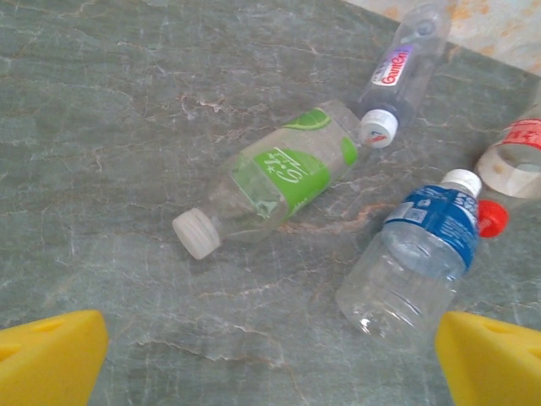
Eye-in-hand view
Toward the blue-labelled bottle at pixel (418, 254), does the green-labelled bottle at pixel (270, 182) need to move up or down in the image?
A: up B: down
B
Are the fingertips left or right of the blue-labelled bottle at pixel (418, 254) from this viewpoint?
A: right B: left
B
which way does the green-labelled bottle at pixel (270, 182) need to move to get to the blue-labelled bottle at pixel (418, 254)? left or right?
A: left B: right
B
